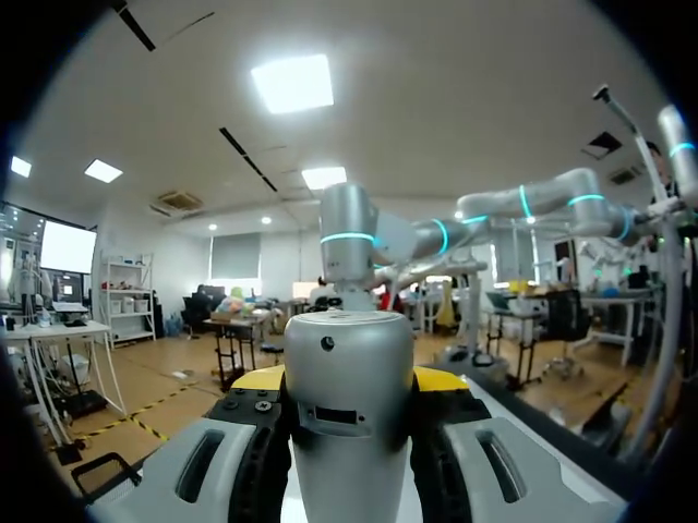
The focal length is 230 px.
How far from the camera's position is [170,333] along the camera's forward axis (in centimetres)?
369.7

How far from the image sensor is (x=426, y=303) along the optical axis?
4642 mm

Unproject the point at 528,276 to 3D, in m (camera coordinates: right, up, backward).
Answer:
(3.666, -0.146, -3.871)

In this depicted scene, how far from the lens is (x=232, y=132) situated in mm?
1868

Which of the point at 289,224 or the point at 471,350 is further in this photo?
the point at 289,224

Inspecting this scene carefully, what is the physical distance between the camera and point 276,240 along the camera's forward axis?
194.29 inches

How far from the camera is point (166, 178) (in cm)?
232.7

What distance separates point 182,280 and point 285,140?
4264 millimetres

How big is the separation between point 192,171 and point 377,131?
2492 millimetres

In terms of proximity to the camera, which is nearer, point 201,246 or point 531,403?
point 531,403

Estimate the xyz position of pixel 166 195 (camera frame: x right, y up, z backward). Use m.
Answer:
(-3.194, 1.255, -2.812)

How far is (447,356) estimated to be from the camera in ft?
6.908

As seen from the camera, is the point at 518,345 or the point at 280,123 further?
the point at 518,345

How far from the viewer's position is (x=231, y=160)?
7.879 ft

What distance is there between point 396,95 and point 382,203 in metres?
2.442

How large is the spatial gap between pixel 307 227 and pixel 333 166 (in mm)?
2326

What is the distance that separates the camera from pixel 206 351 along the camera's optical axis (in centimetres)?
305.0

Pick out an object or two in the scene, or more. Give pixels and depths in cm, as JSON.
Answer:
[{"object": "probe", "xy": [349, 414], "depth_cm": 6.7}]
